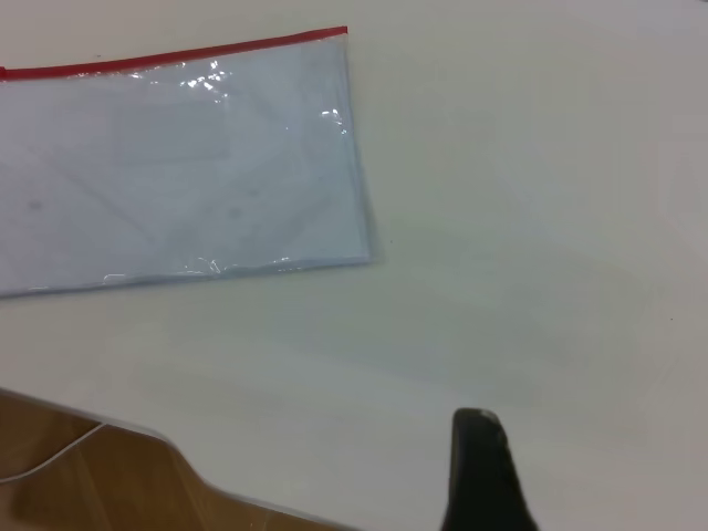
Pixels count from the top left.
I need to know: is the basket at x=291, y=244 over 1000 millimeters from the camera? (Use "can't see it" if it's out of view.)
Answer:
can't see it
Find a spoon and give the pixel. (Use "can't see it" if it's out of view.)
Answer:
can't see it
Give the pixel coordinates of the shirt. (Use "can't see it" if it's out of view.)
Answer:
can't see it
Where in the image can you see the bag? (Use "can't see it" if it's out of view.)
Answer:
x=189, y=166
